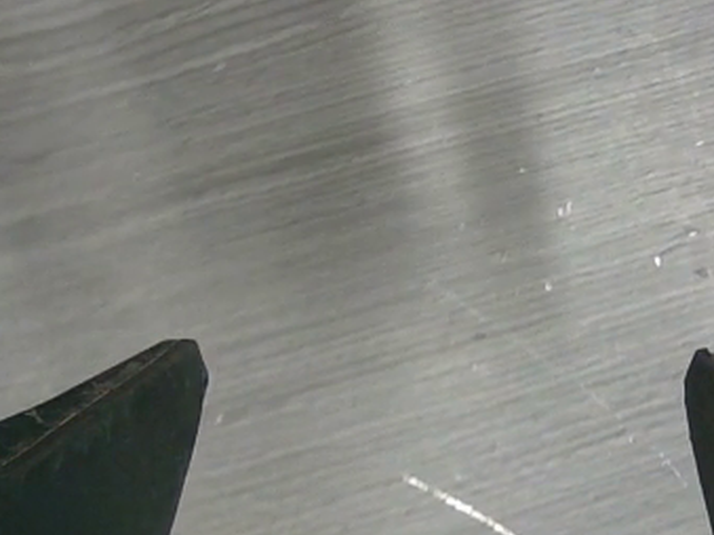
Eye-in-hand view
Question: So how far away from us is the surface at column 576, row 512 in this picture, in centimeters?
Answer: 25.8 centimeters.

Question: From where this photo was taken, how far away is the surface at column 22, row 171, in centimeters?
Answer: 23.1 centimeters.

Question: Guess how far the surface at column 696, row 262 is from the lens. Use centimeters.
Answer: 24.1 centimeters.

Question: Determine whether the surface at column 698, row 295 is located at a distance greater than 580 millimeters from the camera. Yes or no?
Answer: No.

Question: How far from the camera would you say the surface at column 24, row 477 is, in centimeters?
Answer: 9.1 centimeters.

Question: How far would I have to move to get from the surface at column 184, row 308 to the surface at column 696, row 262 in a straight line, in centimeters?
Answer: 15.2 centimeters.

